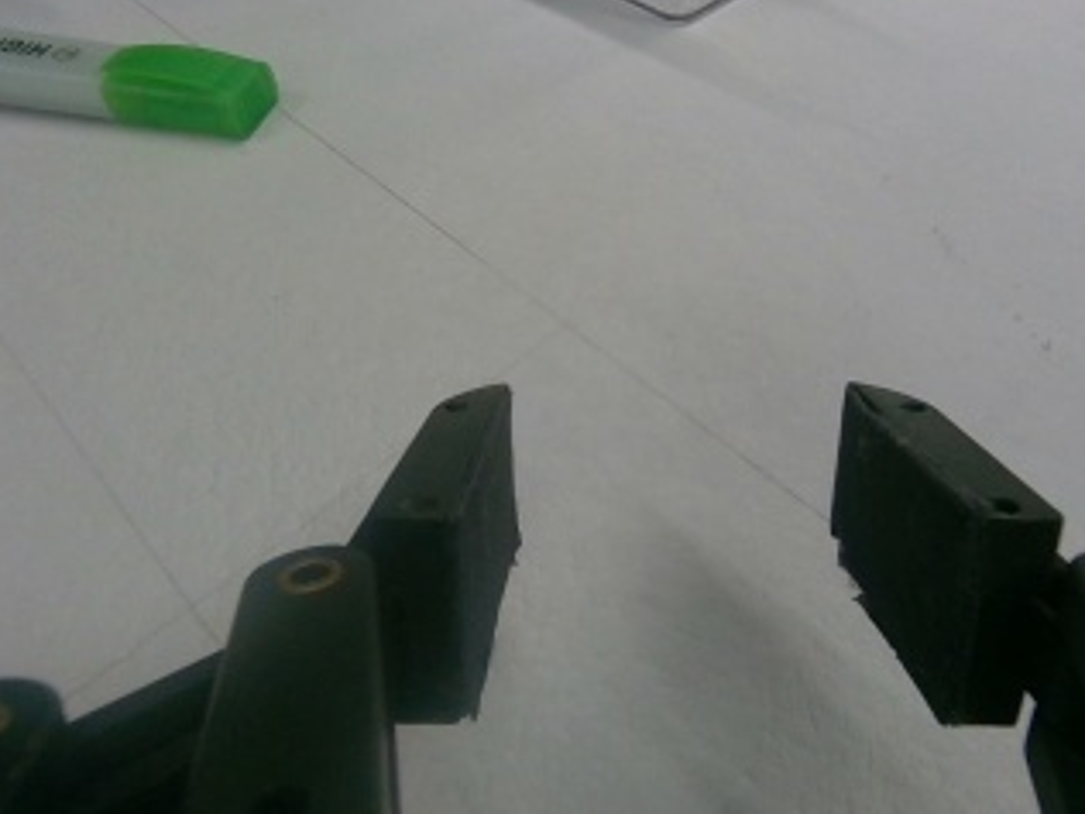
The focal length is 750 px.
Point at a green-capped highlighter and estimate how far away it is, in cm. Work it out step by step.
Position in the image: (183, 87)
Edge pixels: (74, 110), (83, 42)
Size in pixels = √((83 - 74)² + (110 - 42)²) = 69 px
Real size ≈ 2.0 cm
Depth = focal length × real size / size in pixels = 750 × 2.0 / 69 = 21.7 cm
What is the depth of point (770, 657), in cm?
12.9
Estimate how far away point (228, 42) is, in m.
0.241
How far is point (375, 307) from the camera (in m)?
0.175
